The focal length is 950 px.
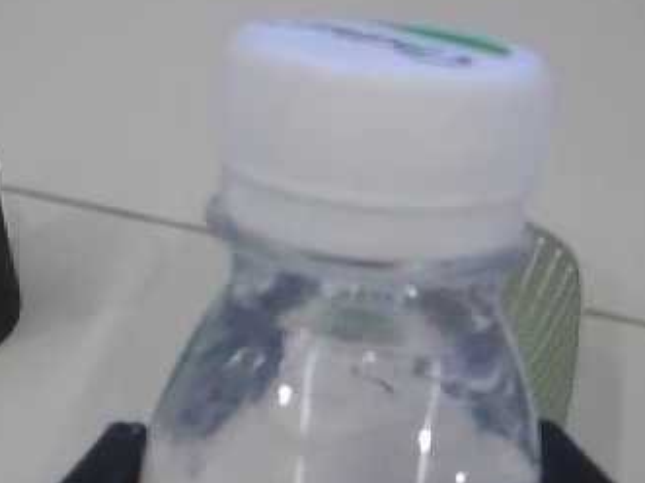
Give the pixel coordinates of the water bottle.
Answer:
(361, 419)

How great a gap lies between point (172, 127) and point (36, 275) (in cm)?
16.4

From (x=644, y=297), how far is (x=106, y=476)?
1.863 ft

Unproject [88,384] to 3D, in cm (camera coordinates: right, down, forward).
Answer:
(-13.3, 8.1, 54.6)

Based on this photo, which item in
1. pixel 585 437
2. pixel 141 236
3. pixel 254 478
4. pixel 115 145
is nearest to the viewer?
pixel 254 478

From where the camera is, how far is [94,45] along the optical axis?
76.9cm

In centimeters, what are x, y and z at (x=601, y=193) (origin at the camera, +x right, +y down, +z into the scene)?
(20.0, -3.4, 68.4)

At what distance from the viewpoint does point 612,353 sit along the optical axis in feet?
1.918

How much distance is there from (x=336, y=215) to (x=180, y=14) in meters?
0.718

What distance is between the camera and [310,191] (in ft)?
0.400

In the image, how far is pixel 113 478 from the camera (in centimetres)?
10.0

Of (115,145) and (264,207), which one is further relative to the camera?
(115,145)

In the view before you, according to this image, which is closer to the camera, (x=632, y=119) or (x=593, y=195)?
(x=593, y=195)

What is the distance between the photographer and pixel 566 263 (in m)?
0.516

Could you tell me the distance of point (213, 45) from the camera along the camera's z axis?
778 millimetres

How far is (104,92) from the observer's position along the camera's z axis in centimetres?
73.0

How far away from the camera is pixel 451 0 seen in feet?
2.769

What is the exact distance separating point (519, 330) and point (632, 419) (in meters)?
0.083
